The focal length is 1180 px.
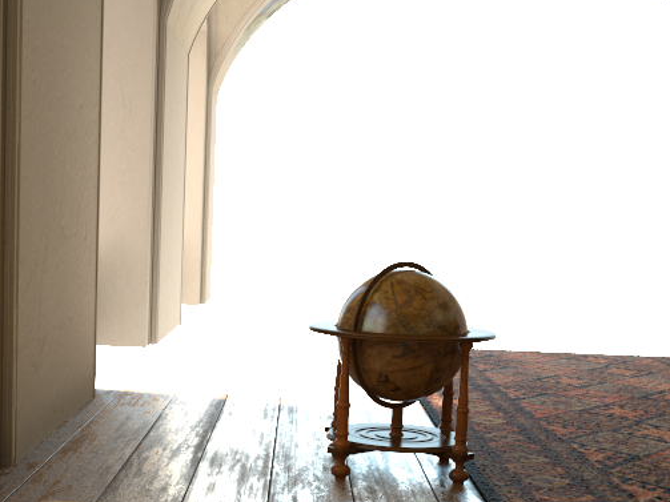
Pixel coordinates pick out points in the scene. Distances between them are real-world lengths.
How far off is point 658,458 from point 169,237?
30.8 ft

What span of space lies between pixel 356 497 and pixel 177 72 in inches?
431

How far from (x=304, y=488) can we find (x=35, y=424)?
2180 mm

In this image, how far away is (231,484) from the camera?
292 inches

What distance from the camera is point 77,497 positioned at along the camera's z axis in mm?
6853

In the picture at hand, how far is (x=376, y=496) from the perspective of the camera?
23.9 feet

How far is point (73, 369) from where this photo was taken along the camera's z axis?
9763 mm

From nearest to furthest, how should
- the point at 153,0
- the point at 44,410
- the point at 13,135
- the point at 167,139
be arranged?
the point at 13,135
the point at 44,410
the point at 153,0
the point at 167,139

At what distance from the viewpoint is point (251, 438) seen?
9.03 meters

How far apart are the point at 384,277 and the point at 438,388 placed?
833 mm

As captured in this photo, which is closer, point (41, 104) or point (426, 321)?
point (426, 321)

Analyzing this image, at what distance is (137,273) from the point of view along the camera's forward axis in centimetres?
1507

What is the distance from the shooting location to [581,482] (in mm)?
7886

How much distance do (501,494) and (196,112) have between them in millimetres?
16456

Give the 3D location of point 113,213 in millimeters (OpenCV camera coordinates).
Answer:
(-2824, -475, 15042)

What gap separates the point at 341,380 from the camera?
7.73 meters

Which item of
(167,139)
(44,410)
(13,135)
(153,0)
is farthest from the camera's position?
(167,139)

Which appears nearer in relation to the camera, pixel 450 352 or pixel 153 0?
pixel 450 352

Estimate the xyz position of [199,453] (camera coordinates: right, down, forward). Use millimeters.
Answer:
(-975, 1452, 8358)

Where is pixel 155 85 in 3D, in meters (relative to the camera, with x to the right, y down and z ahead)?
(-2.31, -2.11, 15.30)

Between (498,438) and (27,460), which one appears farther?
(498,438)

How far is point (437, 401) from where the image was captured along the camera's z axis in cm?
1131

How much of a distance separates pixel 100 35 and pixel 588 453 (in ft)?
18.2
